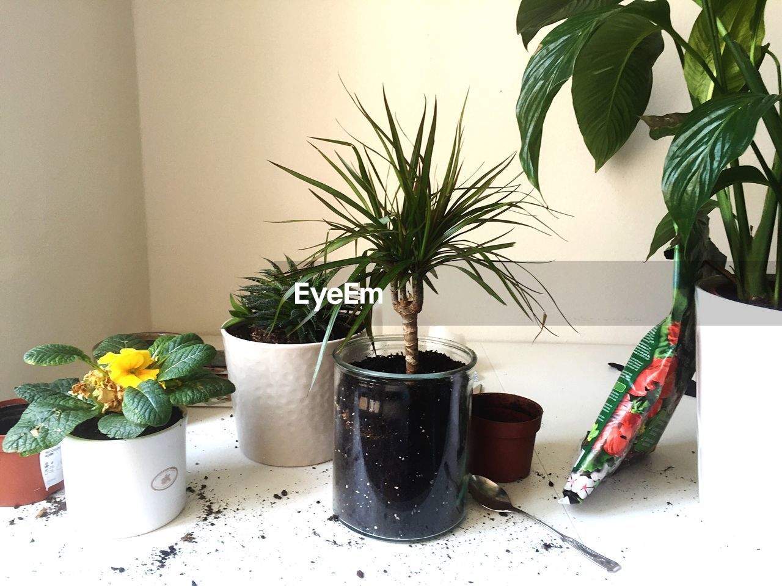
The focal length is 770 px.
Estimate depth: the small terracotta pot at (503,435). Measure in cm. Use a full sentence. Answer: The depth of the small terracotta pot at (503,435) is 74.2cm.
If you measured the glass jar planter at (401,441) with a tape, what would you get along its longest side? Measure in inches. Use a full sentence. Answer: Judging from the image, the glass jar planter at (401,441) is about 6.9in long.
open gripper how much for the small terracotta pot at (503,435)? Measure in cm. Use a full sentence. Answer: A gripper closing on the small terracotta pot at (503,435) needs an opening of about 8.7cm.
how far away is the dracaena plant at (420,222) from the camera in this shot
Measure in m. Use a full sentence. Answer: From the viewpoint of this photo, the dracaena plant at (420,222) is 0.650m away.
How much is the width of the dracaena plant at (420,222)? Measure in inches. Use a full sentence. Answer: For the dracaena plant at (420,222), the width is 10.3in.
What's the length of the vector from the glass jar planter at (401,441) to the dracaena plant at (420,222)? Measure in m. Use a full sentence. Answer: Taking depth into account, the glass jar planter at (401,441) and the dracaena plant at (420,222) are 0.186m apart.
